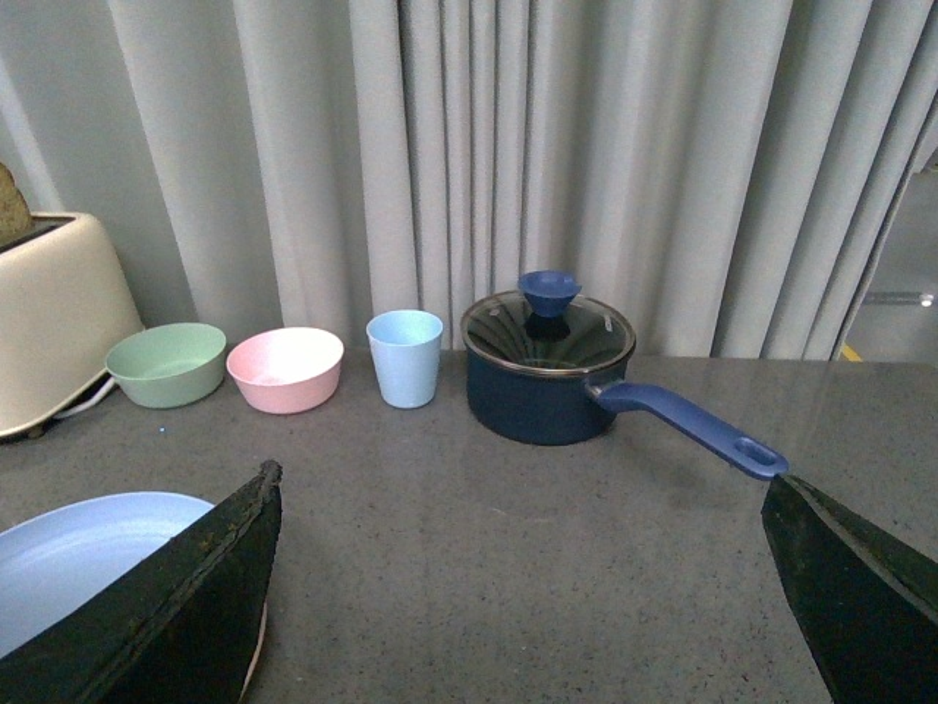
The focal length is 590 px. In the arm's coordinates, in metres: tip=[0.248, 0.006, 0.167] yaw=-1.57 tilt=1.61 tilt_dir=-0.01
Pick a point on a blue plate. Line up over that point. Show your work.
Blue plate: pixel (79, 556)
Where the gripper would land: below the picture
Offset right in the picture ≈ -0.292 m
Offset up in the picture ≈ 0.221 m
Picture right, in the arm's axes = (cos(yaw), sin(yaw)) = (cos(-1.57), sin(-1.57)) = (0.001, -1.000)
Picture up, in the arm's axes = (-sin(yaw), cos(yaw)) = (1.000, 0.001)
Move = offset right × picture right + offset up × picture up = -0.292 × (0.001, -1.000) + 0.221 × (1.000, 0.001) = (0.221, 0.292) m
New position = tip + move = (0.248, 0.006) + (0.221, 0.292) = (0.469, 0.298) m
Distance to move = √(0.221² + 0.292²) = 0.366 m
Lined up before moving (within 0.02 m)? 0.366 ≥ 0.02, so no
